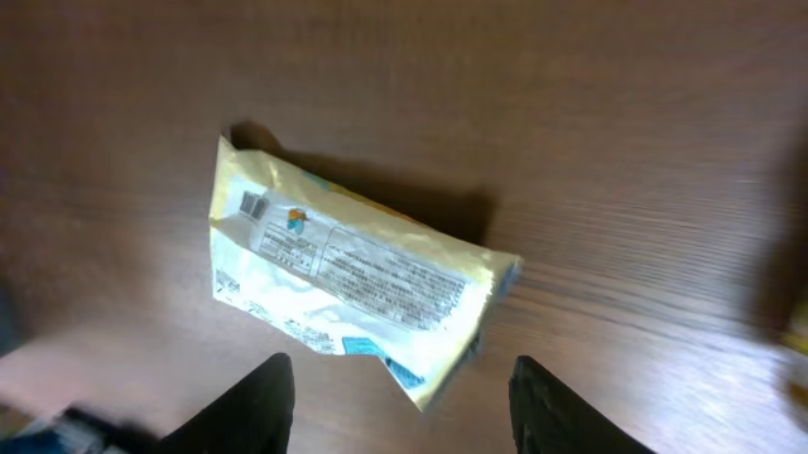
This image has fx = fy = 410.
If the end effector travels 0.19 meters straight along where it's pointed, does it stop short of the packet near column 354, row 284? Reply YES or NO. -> NO
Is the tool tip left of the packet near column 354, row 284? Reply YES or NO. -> NO
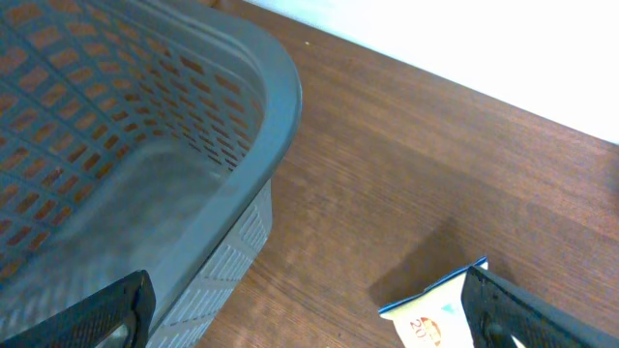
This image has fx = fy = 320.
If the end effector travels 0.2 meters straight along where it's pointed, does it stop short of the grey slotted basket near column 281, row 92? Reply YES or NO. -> NO
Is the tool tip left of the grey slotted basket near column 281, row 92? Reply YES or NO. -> NO
